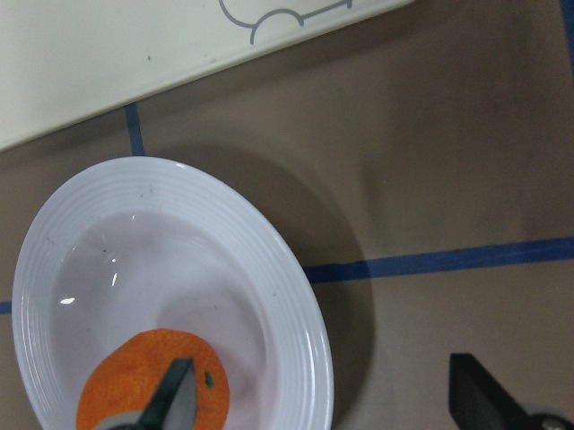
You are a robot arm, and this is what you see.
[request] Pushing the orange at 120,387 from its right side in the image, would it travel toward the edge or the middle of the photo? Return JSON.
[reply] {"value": "the edge"}
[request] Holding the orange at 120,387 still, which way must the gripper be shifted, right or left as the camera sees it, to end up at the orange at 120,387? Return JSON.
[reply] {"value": "left"}
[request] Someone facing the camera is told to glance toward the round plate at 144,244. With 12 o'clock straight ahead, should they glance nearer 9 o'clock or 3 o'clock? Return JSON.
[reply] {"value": "3 o'clock"}
